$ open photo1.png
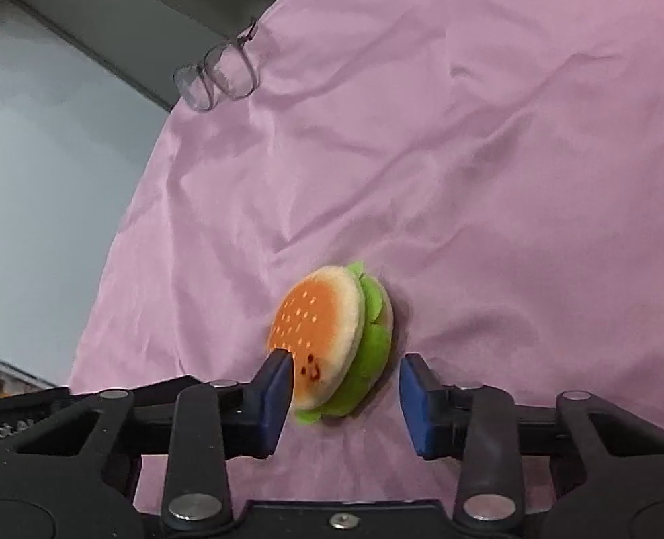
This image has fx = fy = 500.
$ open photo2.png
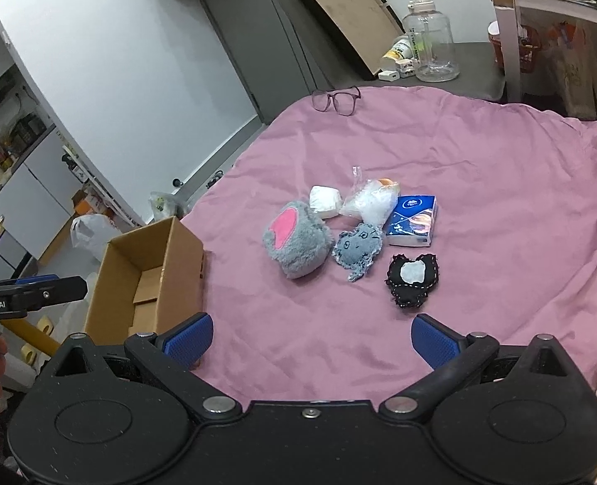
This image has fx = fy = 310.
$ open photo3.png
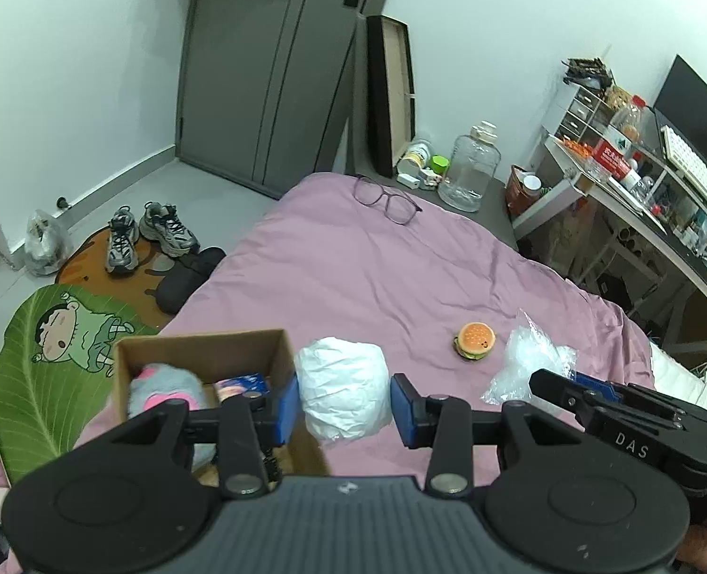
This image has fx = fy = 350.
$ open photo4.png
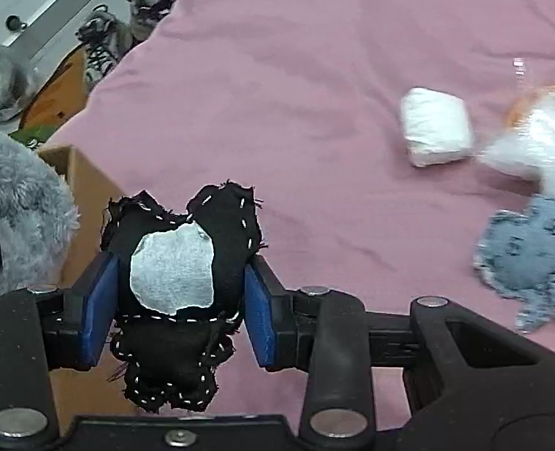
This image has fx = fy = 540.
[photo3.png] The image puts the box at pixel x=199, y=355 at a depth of 29.4 centimetres.
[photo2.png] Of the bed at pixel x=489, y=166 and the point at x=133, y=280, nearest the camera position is the bed at pixel x=489, y=166.
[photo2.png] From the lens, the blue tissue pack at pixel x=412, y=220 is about 35.0 centimetres away.
